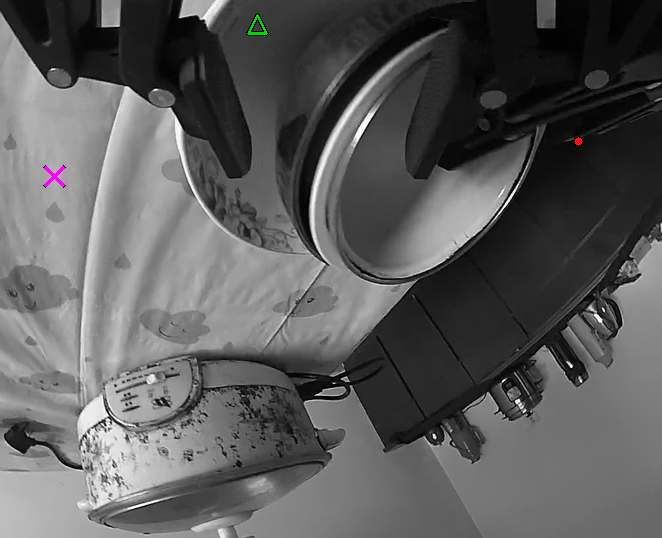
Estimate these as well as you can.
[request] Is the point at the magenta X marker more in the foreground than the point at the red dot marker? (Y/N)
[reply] Y
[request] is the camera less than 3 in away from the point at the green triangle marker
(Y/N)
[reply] N
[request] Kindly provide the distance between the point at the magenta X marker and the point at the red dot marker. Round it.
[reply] 76 in
